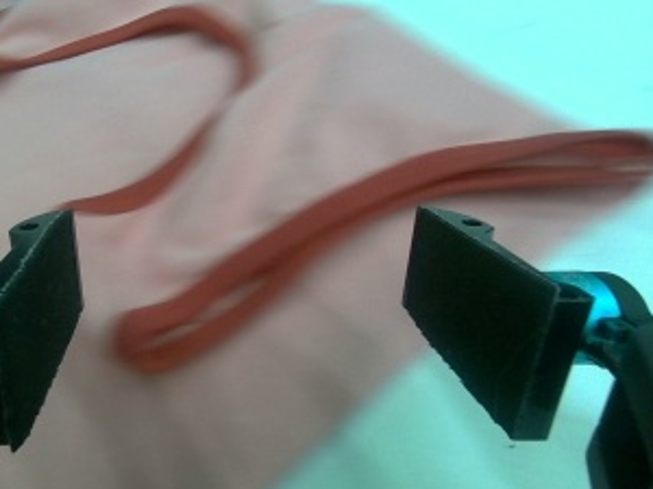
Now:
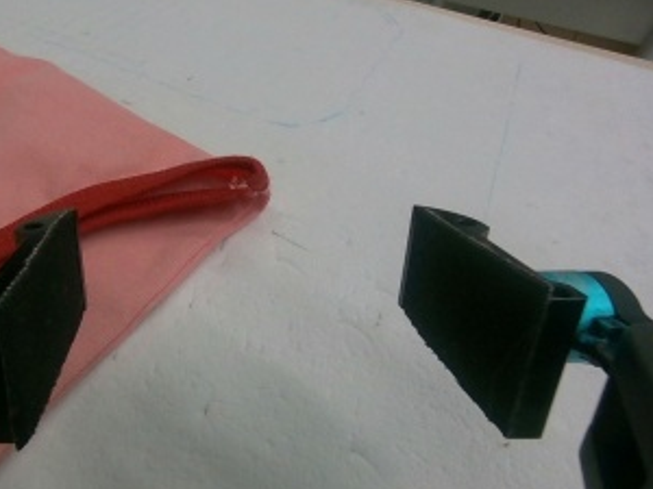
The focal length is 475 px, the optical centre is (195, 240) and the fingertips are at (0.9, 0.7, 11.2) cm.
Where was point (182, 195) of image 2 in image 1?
[545, 170]
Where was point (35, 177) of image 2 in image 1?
[374, 135]
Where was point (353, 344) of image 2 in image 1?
out of view
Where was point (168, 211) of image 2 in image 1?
[523, 187]
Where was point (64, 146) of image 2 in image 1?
[403, 104]
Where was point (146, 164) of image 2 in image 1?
[500, 130]
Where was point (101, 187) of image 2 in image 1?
[453, 154]
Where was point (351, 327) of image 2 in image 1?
out of view
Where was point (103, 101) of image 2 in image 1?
[436, 54]
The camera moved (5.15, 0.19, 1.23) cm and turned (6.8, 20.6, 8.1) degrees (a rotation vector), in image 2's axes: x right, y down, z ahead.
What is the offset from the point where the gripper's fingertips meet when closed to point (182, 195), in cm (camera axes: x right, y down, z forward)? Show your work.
Match in image 1: (545, 170)
Lens distortion: small
With the camera's turn undone = (545, 170) rotated by (-6.8, -20.6, -8.1) degrees = (320, 204)
Shift in x = 320 - 182 = 138 px
Pixels from centre = 320 - 195 = 125 px
Depth = (focal length × move right - pixels from centre × move ahead) / shift = (475 × 5.15 - 125 × 1.23) / 138 = (2446.25 - 153.75) / 138 = 2292.5 / 138 = 16.6 cm
Right of the camera = (x - centre x) × depth / focal length = (182 - 195) × 16.6 / 475 = -0.5 cm
Down from the camera = (y - centre y) × depth / focal length = (195 - 240) × 16.6 / 475 = -1.6 cm
From the fingertips = (right, down, depth) - fingertips = (-0.5, -1.6, 16.6) - (0.9, 0.7, 11.2) = (-1.4, -2.3, 5.4) cm
Is that point where the fingertips would close? no
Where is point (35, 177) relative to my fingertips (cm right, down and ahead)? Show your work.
Match in image 1: (374, 135)
Lens distortion: small
With the camera's turn undone = (374, 135) rotated by (-6.8, -20.6, -8.1) degrees = (183, 187)
Shift in x = 183 - 35 = 148 px
Pixels from centre = 183 - 195 = -12 px
Depth = (focal length × move right - pixels from centre × move ahead) / shift = (475 × 5.15 - (-12) × 1.23) / 148 = (2446.25 - (-14.76)) / 148 = 2461.01 / 148 = 16.6 cm
Right of the camera = (x - centre x) × depth / focal length = (35 - 195) × 16.6 / 475 = -5.6 cm
Down from the camera = (y - centre y) × depth / focal length = (177 - 240) × 16.6 / 475 = -2.2 cm
From the fingertips = (right, down, depth) - fingertips = (-5.6, -2.2, 16.6) - (0.9, 0.7, 11.2) = (-6.5, -2.9, 5.4) cm
Is that point where the fingertips would close? no
